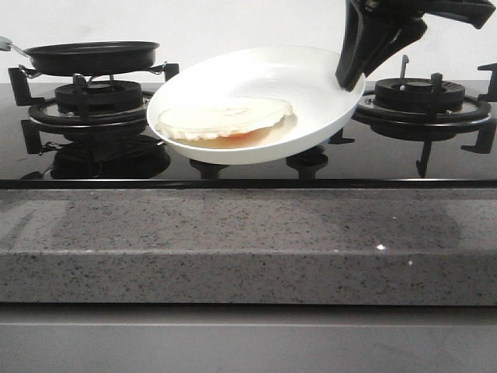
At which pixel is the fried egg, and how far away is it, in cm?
(255, 120), 26.7 cm
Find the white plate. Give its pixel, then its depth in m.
(258, 103), 0.551 m
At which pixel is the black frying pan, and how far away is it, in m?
(75, 58), 0.430 m
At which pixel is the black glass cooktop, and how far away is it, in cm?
(359, 161), 48.8 cm
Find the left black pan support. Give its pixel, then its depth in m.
(49, 121), 0.457 m
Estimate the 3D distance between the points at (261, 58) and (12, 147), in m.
0.70
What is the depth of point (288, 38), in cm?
75.1
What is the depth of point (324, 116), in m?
0.31
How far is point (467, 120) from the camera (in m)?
0.45
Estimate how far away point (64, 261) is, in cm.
23.5
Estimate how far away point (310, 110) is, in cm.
31.5
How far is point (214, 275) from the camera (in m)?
0.24
